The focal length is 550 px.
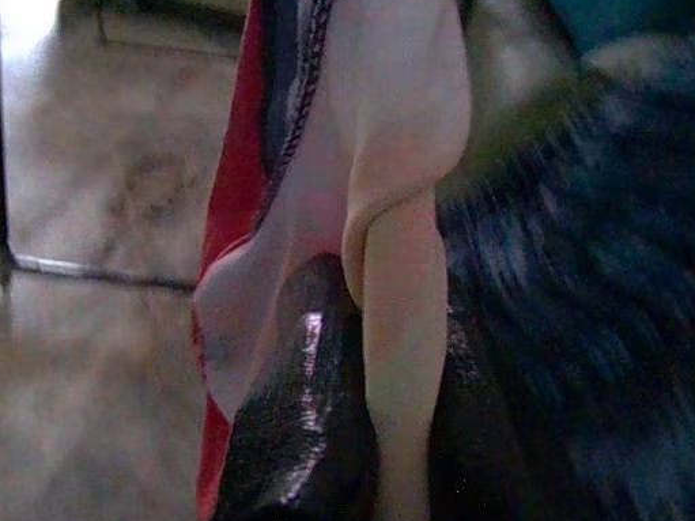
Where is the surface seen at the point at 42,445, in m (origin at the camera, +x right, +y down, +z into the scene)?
(-0.346, 0.210, 0.614)

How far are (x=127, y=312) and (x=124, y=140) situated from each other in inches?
12.90

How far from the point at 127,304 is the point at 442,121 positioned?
76.5 centimetres

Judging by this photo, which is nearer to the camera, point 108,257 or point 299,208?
point 299,208

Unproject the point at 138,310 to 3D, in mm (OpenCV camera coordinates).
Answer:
(-291, 70, 753)

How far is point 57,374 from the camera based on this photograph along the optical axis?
668 mm

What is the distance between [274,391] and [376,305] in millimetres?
15

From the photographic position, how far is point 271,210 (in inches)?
4.46

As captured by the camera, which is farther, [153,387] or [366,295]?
[153,387]

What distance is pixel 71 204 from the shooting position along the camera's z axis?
0.812 m

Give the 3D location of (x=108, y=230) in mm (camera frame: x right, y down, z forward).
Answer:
(-358, -45, 805)

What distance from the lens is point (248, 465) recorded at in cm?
5.5

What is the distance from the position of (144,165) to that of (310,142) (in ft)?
2.869

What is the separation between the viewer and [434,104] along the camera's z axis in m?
0.062

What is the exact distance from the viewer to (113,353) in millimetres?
706

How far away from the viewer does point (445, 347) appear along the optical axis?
0.061 metres

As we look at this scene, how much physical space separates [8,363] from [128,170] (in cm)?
35.4

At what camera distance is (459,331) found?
64 millimetres

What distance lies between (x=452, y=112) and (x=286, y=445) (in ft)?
0.131

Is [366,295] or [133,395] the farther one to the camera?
[133,395]

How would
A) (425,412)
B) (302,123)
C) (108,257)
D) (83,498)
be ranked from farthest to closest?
(108,257), (83,498), (302,123), (425,412)

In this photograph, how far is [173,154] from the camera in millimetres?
925

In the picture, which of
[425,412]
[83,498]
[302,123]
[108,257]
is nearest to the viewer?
[425,412]
